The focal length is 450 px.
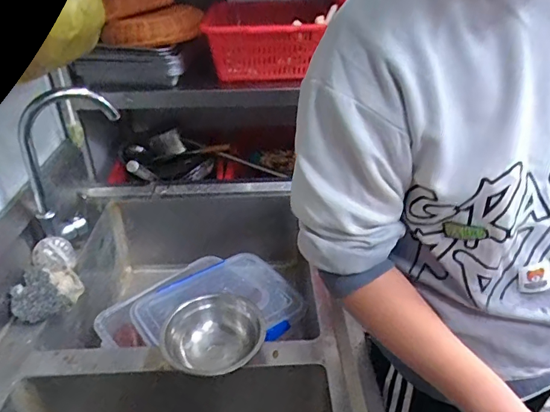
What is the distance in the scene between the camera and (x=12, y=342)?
0.81 meters

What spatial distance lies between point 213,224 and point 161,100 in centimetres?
37.4

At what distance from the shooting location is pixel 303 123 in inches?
19.41

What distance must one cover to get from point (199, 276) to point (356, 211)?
71.3 cm

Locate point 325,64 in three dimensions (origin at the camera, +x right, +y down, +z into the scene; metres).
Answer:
(0.050, -0.141, 0.445)

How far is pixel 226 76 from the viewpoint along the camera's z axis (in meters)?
1.19

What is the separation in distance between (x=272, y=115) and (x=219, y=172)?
0.28 meters

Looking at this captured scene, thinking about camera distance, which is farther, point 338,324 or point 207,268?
point 207,268

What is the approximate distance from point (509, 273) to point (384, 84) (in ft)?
0.92

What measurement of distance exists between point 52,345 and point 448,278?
720 mm

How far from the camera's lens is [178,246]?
135.7cm

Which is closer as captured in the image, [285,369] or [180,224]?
[285,369]

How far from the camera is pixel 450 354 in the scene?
20.48 inches

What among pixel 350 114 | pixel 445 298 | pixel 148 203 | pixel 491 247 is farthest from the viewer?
pixel 148 203

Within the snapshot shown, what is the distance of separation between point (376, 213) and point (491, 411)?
0.846 ft

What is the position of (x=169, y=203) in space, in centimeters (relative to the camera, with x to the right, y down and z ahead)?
(-29.7, -0.8, 126.2)

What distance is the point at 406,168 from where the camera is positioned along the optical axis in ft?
1.58

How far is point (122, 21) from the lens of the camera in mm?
1145

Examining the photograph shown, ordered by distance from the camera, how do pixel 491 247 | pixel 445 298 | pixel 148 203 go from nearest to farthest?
pixel 491 247 → pixel 445 298 → pixel 148 203

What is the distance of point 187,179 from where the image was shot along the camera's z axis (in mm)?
1382

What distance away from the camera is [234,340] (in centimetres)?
79.1

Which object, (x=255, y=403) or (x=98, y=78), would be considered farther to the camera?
(x=98, y=78)

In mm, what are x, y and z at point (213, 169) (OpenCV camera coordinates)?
(-197, -117, 1444)
